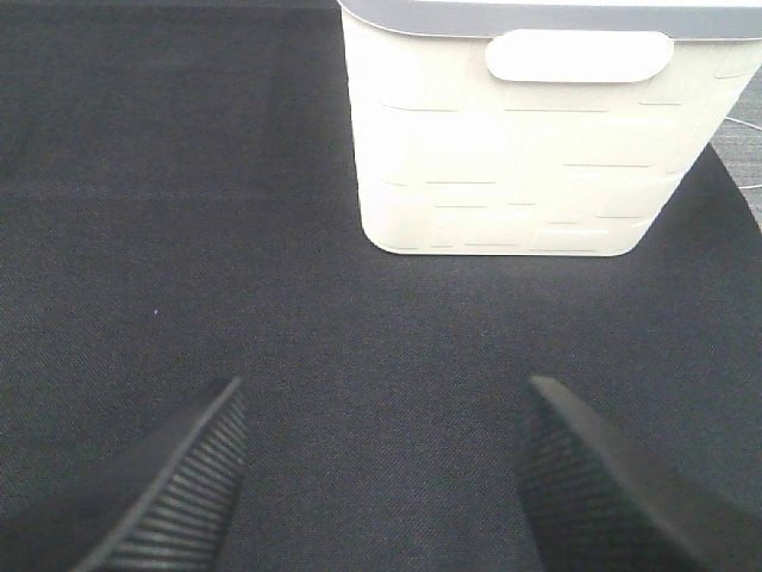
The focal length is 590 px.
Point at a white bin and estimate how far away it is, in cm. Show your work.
Position in the image: (512, 156)
Edges: (353, 128), (717, 128)
Size in pixels = 717 − 353 = 364 px
Actual size ≈ 21.3 cm
Distance from the camera = focal length × actual size / size in pixels = 590 × 21.3 / 364 = 34.5 cm
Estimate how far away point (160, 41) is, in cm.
61.7
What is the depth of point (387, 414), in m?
0.371
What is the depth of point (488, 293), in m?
0.429
